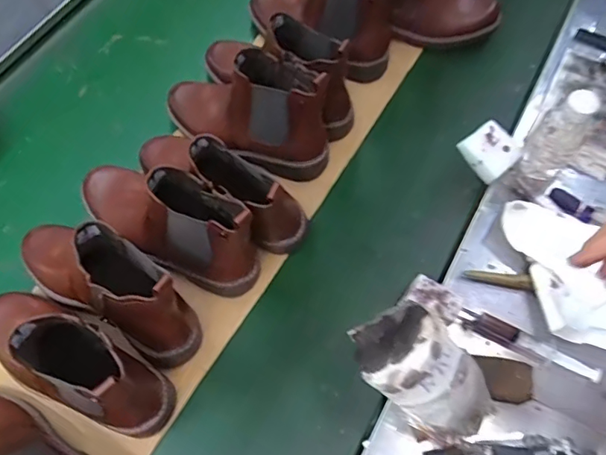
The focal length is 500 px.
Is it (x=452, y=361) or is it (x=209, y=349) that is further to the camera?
(x=209, y=349)

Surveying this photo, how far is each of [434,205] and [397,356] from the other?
31.3cm

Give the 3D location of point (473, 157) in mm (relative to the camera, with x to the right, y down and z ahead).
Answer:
(217, -89, 642)

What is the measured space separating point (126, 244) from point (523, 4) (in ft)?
2.839

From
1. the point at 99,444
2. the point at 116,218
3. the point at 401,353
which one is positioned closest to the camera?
the point at 401,353

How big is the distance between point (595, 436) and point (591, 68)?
50.2cm

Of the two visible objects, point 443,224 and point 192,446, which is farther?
point 443,224

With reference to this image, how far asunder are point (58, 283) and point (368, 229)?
0.395 meters

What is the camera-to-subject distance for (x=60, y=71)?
837 mm

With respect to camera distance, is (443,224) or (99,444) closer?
(99,444)

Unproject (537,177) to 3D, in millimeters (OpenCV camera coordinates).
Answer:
(304, -64, 654)

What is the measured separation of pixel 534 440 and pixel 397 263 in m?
0.276

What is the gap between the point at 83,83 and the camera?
2.737ft

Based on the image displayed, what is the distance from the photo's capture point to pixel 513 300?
0.580 metres

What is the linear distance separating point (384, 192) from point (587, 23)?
1.822 feet

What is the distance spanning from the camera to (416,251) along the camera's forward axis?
662 mm

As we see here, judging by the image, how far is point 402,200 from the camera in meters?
0.712

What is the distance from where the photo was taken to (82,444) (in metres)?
0.550

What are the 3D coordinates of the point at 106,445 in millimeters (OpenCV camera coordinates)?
(-214, 238, 549)

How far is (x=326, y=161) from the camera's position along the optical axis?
71.7 cm

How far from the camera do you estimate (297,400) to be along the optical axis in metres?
0.572

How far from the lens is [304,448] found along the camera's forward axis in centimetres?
54.9

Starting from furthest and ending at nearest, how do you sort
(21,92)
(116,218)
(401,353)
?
(21,92)
(116,218)
(401,353)
